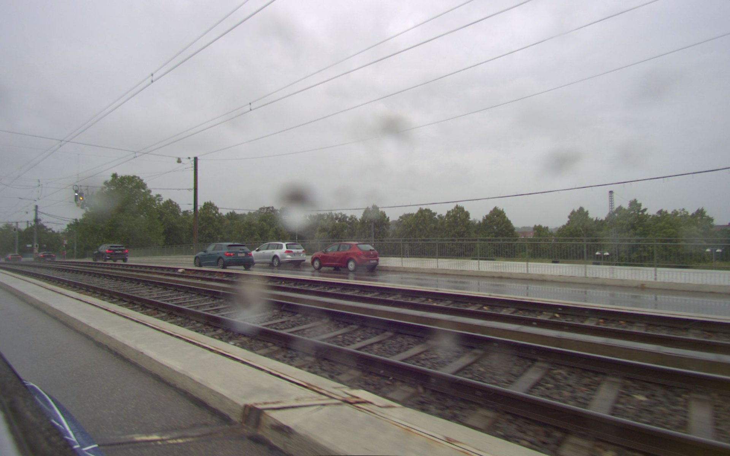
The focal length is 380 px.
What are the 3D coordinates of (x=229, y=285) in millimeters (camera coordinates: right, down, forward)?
(-3837, 1677, 11188)

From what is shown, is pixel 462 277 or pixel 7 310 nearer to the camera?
pixel 7 310

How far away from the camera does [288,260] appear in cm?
2183

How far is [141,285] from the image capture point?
11.9 meters

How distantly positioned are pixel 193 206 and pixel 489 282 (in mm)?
37926

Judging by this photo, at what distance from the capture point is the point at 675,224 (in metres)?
70.2

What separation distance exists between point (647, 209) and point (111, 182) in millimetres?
95681

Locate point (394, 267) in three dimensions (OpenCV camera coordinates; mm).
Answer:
(1788, 2023, 19277)

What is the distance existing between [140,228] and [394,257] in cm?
5587

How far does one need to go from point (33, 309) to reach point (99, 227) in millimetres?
65209

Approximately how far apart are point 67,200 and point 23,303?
33.8 meters

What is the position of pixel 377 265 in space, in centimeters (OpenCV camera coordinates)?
(91, 185, 1892)

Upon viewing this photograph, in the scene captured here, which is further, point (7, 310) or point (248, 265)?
point (248, 265)

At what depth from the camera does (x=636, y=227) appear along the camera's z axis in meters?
67.5

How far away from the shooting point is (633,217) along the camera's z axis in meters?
68.7

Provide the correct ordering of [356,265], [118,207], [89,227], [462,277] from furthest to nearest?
[118,207]
[89,227]
[356,265]
[462,277]

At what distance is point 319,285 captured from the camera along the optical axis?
1113cm

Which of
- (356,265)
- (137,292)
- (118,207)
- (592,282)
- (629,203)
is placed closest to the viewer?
(137,292)

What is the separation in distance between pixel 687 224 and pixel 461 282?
78.2m

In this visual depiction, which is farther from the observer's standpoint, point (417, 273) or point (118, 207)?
point (118, 207)

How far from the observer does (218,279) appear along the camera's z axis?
1387cm

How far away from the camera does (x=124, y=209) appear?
6424 centimetres

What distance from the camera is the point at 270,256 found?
2262 centimetres
